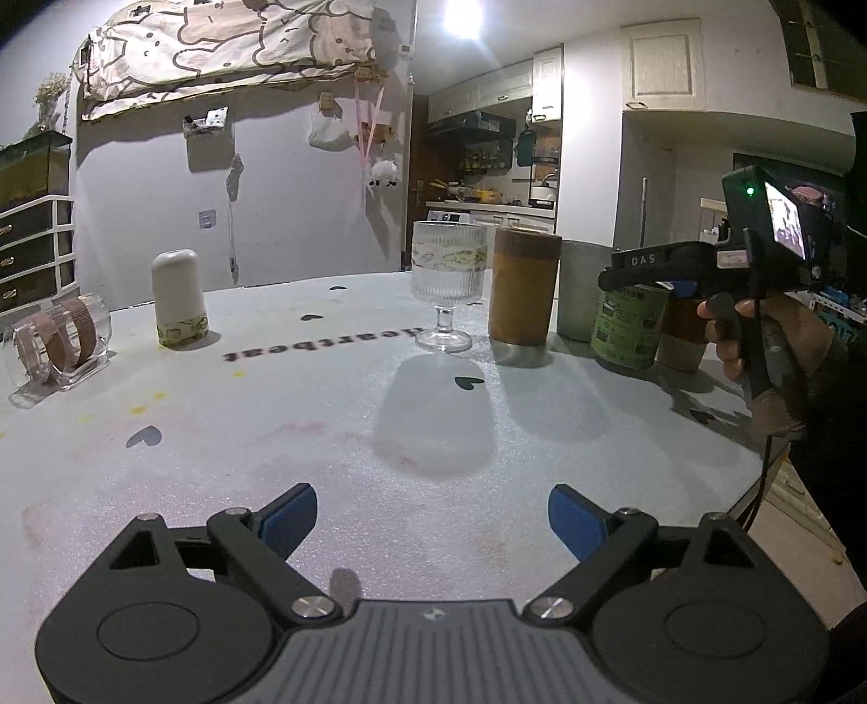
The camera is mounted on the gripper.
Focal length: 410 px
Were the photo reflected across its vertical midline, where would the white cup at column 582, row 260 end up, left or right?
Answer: left
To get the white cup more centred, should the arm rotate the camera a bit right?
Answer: yes
